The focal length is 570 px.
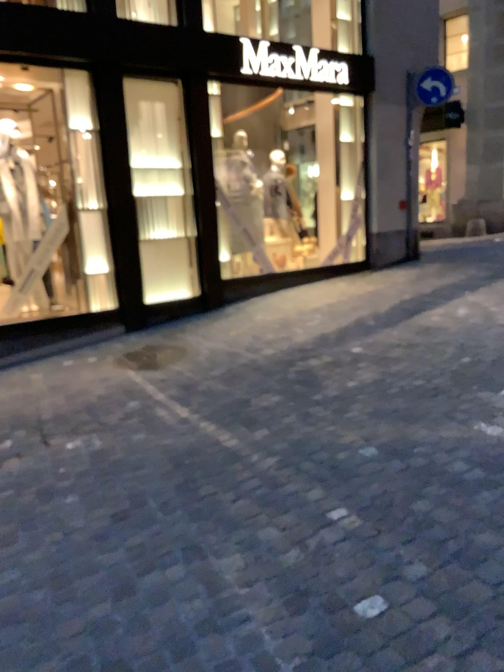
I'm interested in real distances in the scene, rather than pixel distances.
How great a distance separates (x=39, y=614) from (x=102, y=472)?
1.10 m

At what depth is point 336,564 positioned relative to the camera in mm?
2035

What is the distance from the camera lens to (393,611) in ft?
5.80

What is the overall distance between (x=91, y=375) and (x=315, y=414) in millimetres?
2261

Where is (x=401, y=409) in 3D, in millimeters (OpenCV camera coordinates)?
(875, 469, 3289)

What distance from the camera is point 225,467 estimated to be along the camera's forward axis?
9.64 ft

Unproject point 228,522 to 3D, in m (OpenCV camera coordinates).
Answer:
(-0.10, 0.82, 2.41)

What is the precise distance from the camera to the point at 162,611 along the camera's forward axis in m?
1.93

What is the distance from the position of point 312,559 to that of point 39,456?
2.01 meters

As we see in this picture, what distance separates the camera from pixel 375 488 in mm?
2490

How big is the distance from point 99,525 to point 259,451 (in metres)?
0.92

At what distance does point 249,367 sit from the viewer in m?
4.58

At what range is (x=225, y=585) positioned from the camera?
2.01 m

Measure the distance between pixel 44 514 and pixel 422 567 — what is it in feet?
5.77

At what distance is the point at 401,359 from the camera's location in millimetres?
4180

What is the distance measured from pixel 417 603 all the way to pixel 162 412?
2401mm

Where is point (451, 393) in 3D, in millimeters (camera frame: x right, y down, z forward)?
(1199, 389, 3389)

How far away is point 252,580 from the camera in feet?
6.63
